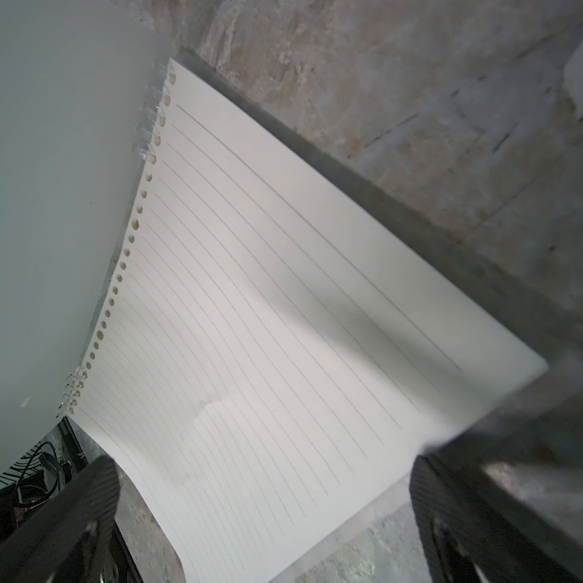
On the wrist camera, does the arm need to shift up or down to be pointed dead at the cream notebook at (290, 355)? up
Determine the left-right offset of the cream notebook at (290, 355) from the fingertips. 0.5 in to the right
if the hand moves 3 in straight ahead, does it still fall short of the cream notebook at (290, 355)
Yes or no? no
